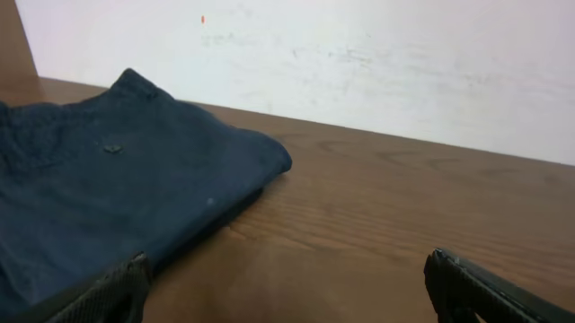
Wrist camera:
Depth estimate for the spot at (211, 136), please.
0.344 m
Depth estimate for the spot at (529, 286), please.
0.320 m
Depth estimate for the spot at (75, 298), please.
0.064 m
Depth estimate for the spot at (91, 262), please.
0.187 m
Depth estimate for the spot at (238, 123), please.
0.560 m
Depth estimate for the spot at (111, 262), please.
0.193 m
